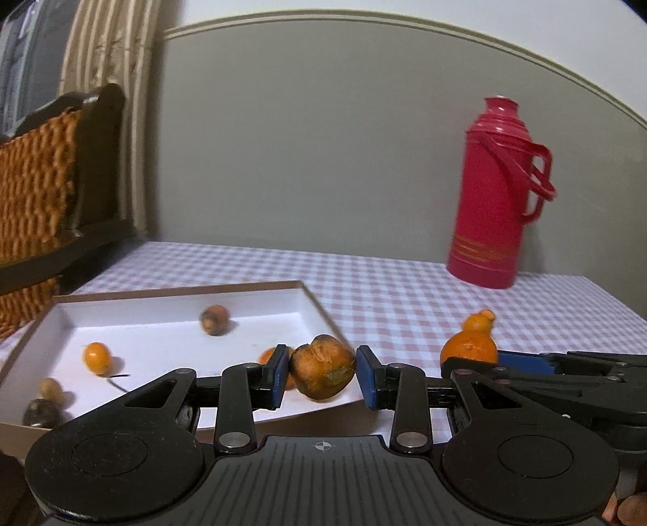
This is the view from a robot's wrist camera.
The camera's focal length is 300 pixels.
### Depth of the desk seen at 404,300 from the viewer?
17.6 inches

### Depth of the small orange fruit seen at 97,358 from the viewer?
8.6 inches

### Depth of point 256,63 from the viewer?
20.7 inches

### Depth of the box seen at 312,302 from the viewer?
13.3 inches

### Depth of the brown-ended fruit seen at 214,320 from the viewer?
12.2 inches

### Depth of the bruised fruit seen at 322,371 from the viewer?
5.2 inches

